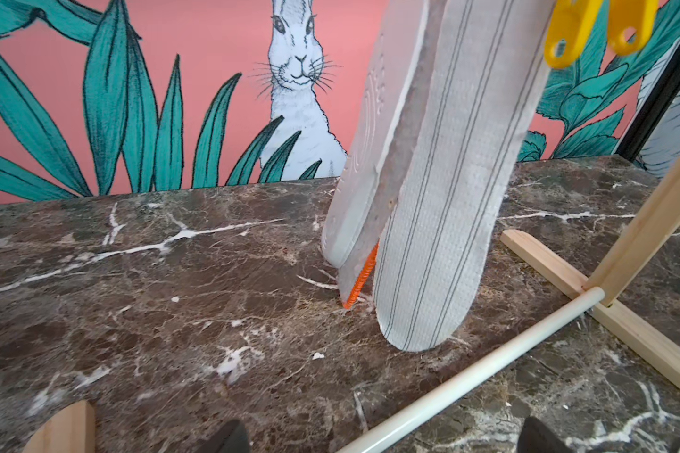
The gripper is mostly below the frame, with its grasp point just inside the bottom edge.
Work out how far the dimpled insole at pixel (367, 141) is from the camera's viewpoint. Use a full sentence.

In camera coordinates, the dimpled insole at pixel (367, 141) has a depth of 219 millimetres.

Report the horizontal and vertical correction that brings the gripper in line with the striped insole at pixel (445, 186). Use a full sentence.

Aiming the tool tip at the striped insole at pixel (445, 186) without moving forward requires 33 millimetres right and 44 millimetres up.

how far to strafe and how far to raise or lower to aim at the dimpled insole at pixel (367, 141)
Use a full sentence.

To face the dimpled insole at pixel (367, 141) head-on, the hand should translate 9 millimetres left and 54 millimetres up.

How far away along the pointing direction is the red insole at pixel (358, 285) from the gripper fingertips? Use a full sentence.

Measured along the approach axis, the fingertips are short of the red insole at pixel (358, 285) by 155 millimetres.

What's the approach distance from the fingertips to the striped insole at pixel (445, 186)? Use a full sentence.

The striped insole at pixel (445, 186) lies ahead of the gripper tips, along the gripper axis, by 96 millimetres.

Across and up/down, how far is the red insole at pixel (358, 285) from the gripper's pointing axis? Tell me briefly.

Shift 18 millimetres left and 48 millimetres down.

